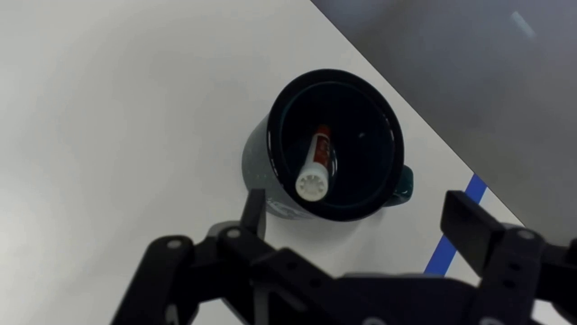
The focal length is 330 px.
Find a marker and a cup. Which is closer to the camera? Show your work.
Marker: pixel (311, 185), depth ≈ 19.0 cm
Cup: pixel (329, 98), depth ≈ 24.1 cm
Comparison: 19.0 < 24.1
Closer: marker
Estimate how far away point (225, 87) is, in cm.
29.2
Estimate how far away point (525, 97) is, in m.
0.899
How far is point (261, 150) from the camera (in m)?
0.214
